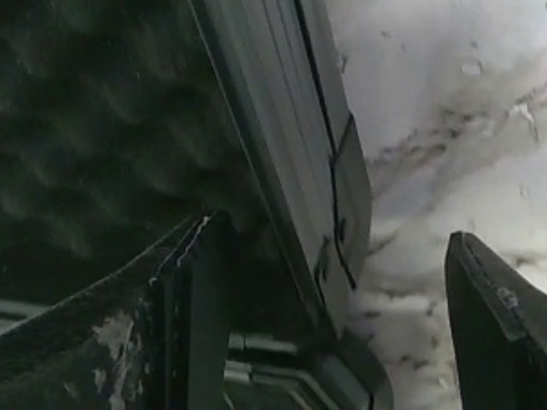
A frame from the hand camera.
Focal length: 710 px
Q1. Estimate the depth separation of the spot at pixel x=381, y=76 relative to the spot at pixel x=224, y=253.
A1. Around 1.1 inches.

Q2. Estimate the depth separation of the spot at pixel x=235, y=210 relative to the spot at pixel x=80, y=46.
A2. Around 0.9 inches.

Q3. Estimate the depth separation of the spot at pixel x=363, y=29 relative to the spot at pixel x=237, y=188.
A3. Around 1.6 inches.

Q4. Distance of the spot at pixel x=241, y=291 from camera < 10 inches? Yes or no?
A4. Yes.

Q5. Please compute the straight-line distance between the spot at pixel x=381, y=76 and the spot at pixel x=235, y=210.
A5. Around 2.7 inches.

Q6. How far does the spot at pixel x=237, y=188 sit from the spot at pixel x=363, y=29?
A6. Around 2.9 inches.

